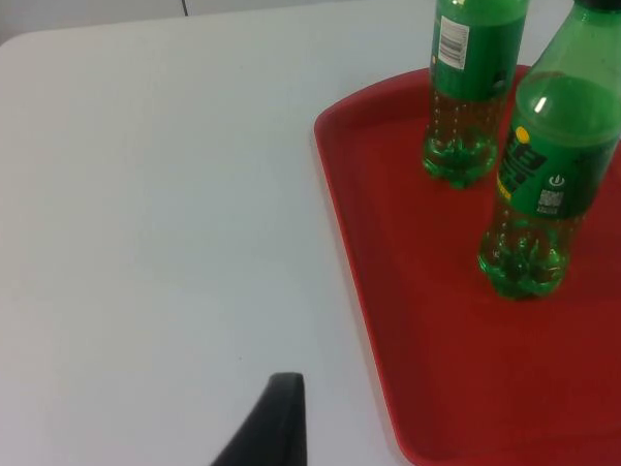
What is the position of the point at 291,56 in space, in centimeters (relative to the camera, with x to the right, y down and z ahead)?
(-2.0, -18.7, 67.5)

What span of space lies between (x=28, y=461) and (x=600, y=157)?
0.389m

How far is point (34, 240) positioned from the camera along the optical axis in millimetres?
523

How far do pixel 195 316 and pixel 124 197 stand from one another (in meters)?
0.145

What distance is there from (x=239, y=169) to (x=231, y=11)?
261mm

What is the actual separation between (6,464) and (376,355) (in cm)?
24.4

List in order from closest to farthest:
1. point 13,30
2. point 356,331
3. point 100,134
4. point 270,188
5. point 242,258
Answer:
point 356,331, point 242,258, point 270,188, point 100,134, point 13,30

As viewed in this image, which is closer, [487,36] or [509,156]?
[509,156]

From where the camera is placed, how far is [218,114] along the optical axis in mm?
618

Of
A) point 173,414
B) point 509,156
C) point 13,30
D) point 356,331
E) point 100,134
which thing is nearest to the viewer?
point 509,156

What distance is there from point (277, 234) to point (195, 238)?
0.218 ft

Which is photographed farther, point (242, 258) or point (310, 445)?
point (242, 258)

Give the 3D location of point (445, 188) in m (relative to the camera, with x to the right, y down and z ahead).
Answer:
(0.115, -0.038, 0.538)

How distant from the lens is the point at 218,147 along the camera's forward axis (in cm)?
58.7

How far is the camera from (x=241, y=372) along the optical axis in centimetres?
43.5

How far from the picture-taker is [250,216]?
0.529 meters

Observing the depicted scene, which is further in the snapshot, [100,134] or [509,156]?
[100,134]

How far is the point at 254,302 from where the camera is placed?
47.2 cm

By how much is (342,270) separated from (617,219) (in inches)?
8.82

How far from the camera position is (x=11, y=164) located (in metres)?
0.584

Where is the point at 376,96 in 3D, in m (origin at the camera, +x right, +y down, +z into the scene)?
(0.061, -0.126, 0.585)

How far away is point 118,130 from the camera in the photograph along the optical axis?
60.9 cm

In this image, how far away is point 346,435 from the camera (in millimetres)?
402
